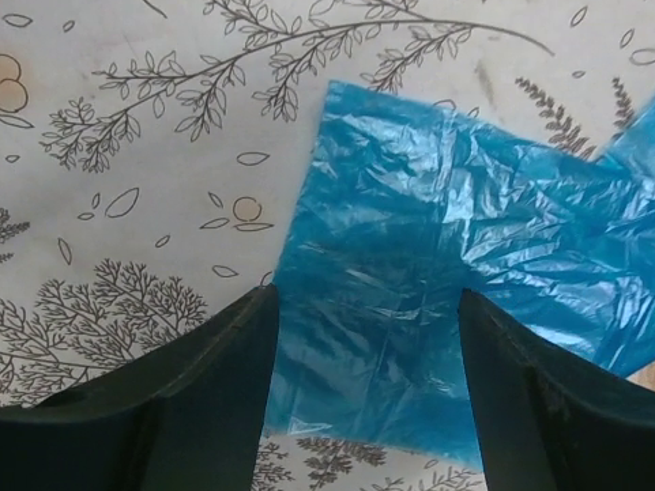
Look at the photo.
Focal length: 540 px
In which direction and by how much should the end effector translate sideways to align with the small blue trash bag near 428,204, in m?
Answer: right 0.017
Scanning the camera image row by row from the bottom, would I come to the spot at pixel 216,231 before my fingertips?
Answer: no
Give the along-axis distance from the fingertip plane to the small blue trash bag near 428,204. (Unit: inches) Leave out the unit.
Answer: 0.9
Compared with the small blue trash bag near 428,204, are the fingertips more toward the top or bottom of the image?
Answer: bottom
